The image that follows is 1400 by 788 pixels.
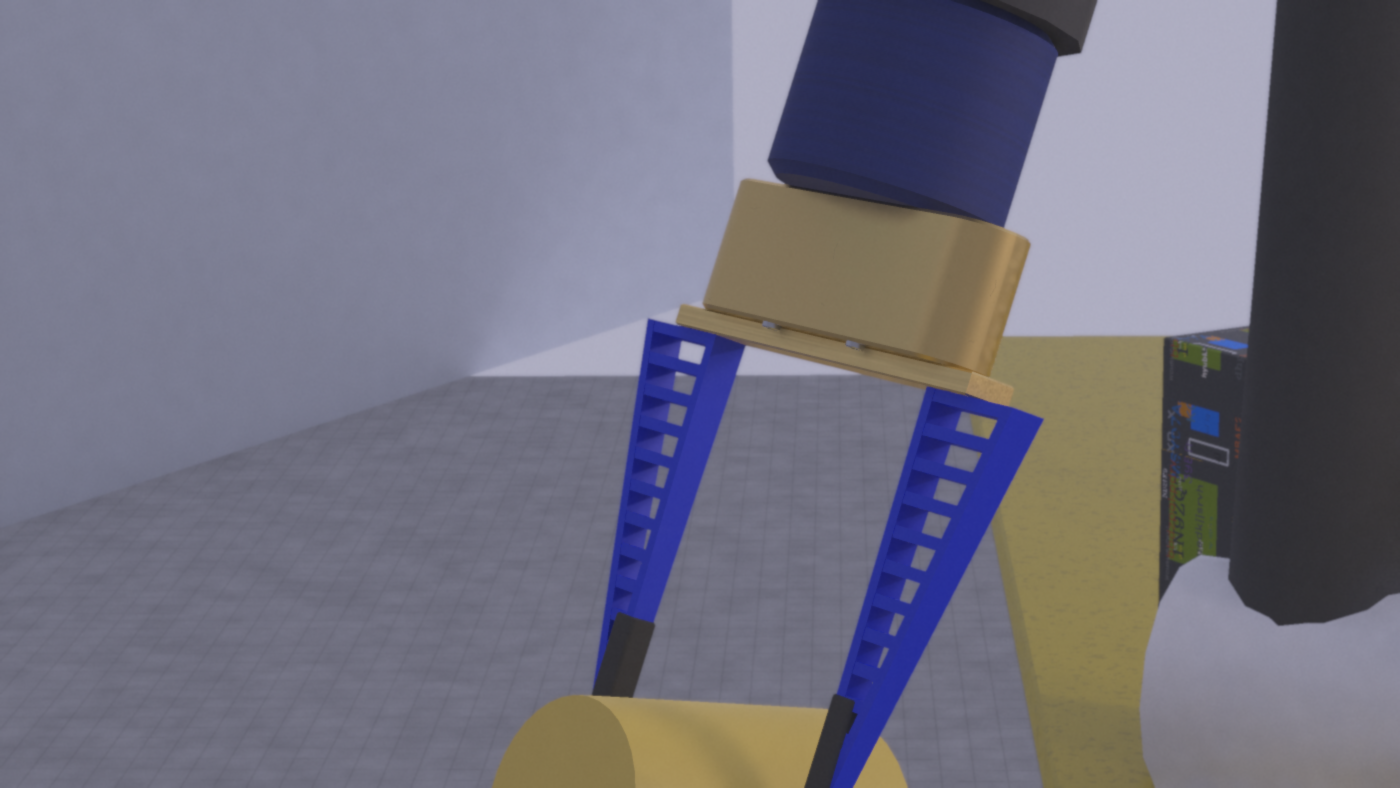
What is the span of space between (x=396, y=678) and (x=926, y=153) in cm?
310.6

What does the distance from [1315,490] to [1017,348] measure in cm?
121.2

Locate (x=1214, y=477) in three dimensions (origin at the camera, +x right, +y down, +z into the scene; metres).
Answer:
(0.231, 0.037, 1.362)

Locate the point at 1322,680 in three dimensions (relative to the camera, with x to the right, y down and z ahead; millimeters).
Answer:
(234, 108, 1143)

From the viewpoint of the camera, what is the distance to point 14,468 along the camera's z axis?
4.570 m

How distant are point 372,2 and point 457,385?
0.728m

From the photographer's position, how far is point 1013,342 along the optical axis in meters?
2.387

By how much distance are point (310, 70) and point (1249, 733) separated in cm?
409.2

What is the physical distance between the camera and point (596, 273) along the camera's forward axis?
5946mm

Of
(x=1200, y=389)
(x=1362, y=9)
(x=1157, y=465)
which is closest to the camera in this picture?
(x=1362, y=9)

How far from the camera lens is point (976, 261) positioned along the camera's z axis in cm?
74.1

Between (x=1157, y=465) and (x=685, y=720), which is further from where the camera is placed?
(x=1157, y=465)

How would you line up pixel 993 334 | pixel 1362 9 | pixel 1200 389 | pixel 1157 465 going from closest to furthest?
1. pixel 993 334
2. pixel 1362 9
3. pixel 1200 389
4. pixel 1157 465

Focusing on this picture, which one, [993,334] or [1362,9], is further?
[1362,9]

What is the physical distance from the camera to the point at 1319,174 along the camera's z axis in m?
1.148

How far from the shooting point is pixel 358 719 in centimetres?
364.4

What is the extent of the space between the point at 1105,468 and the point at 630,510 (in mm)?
1184

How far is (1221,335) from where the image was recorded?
4.536ft

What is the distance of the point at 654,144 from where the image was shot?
6089mm

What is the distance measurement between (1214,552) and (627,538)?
0.599 meters

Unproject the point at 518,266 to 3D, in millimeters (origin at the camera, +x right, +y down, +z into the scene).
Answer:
(-341, -239, 5705)

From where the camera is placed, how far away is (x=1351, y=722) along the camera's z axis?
3.728 ft
